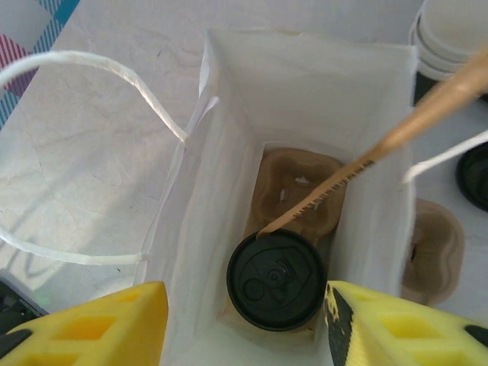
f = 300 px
Prompt: Cropping away the lower part of the picture bit by bit, which of the coffee at pixel column 277, row 280 or the carrier at pixel column 296, row 190 is the last to remain?
[1] the coffee
[2] the carrier
Response: [2]

Prompt: To make the carrier at pixel column 296, row 190 as far from the camera as the coffee at pixel column 277, row 280, which way would the carrier at pixel column 296, row 190 need to move, toward the camera or away from the camera?
[1] toward the camera
[2] away from the camera
Response: [1]

Prompt: In a depth map from this camera where larger values mean farther, would the carrier at pixel column 296, row 190 have a smaller value than the coffee at pixel column 277, row 280?
[1] yes
[2] no
Response: [2]

Prompt: Suppose the carrier at pixel column 296, row 190 was the goal and the gripper had been traveling to the right as the camera sees it. Has it overshot or stopped short?
[1] stopped short
[2] overshot
Response: [1]

